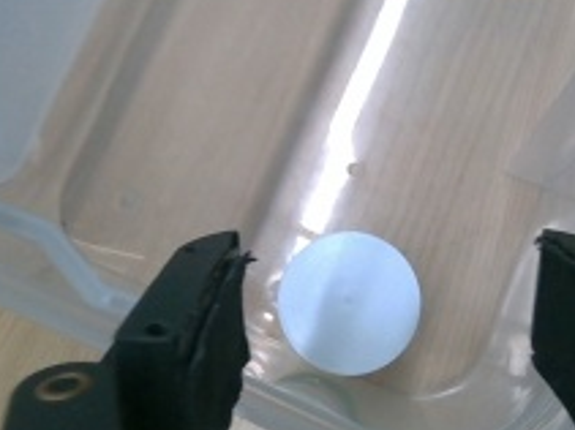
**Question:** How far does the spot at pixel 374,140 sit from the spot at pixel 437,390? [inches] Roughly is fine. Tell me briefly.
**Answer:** Roughly 4 inches.

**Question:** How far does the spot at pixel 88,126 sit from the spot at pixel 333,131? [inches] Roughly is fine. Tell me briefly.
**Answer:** Roughly 4 inches.

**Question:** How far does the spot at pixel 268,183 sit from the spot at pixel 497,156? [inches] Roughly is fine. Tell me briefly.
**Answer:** Roughly 3 inches.

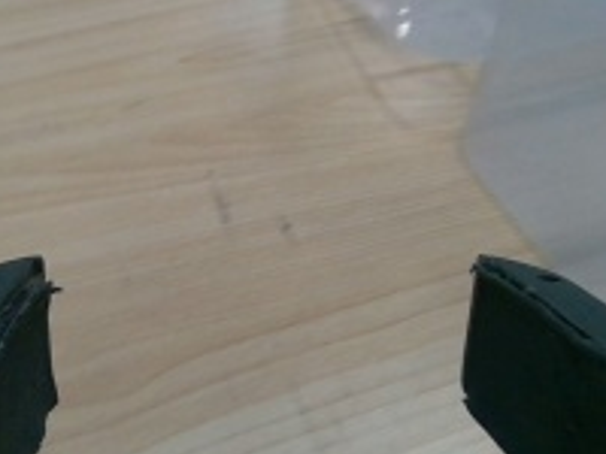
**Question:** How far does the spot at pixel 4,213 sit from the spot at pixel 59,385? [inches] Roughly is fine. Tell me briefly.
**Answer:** Roughly 3 inches.

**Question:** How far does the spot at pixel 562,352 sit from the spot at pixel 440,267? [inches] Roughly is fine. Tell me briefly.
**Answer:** Roughly 6 inches.

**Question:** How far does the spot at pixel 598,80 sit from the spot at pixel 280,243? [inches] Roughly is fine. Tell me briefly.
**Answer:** Roughly 4 inches.

